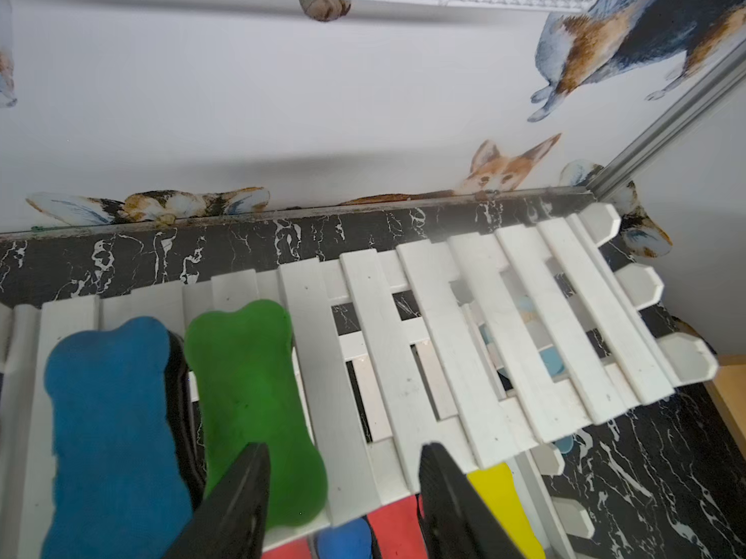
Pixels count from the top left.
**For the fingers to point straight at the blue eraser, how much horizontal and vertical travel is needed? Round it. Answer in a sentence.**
Lining up the fingers on the blue eraser means moving them 7 centimetres left and 0 centimetres up.

